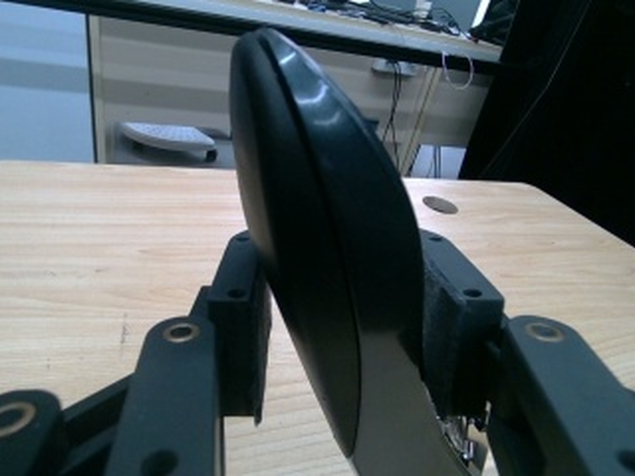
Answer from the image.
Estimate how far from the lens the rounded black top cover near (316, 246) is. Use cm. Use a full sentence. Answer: From the viewpoint of this photo, the rounded black top cover near (316, 246) is 6.9 centimetres away.
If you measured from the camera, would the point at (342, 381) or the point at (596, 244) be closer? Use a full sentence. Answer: Between the point at (342, 381) and the point at (596, 244), the one more in the foreground is the point at (342, 381).
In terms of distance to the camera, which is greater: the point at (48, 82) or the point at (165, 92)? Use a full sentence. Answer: For the point at (48, 82) versus the point at (165, 92), the deeper object is the point at (165, 92).
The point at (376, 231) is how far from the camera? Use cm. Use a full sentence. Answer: The point at (376, 231) appears at a camera distance of 6.8 centimetres.
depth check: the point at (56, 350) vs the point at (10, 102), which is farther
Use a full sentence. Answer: Of the pair the point at (56, 350) and the point at (10, 102), the one farther out is the point at (10, 102).
